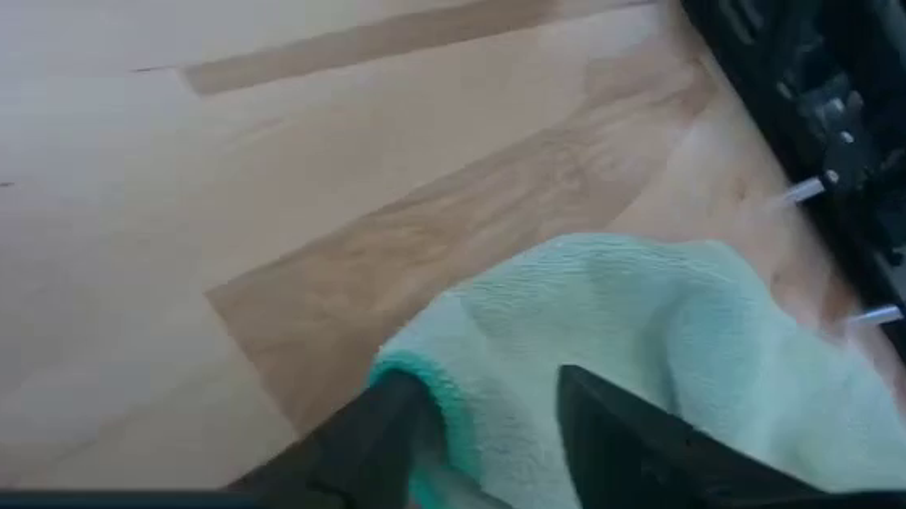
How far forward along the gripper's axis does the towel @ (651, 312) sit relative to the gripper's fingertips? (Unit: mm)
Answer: 58 mm
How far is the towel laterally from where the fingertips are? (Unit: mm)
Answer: right by 58 mm
